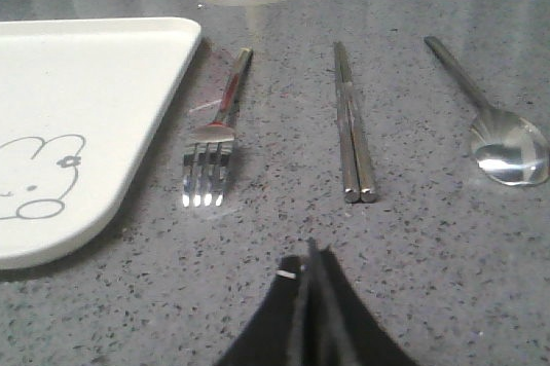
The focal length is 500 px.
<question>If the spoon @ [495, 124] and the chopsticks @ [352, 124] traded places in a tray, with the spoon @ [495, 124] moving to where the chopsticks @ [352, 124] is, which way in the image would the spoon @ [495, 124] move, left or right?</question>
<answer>left</answer>
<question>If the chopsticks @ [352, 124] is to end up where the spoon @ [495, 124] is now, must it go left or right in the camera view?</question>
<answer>right</answer>
